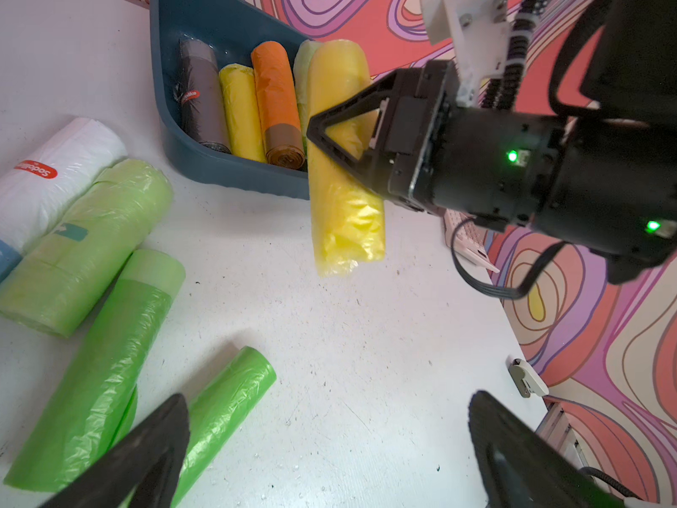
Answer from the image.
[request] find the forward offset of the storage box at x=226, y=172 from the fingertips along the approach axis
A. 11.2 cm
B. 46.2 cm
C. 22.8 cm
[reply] C
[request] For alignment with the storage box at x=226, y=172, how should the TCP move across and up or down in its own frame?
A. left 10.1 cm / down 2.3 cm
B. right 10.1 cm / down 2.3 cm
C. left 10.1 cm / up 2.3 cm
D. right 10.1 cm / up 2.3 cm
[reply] C
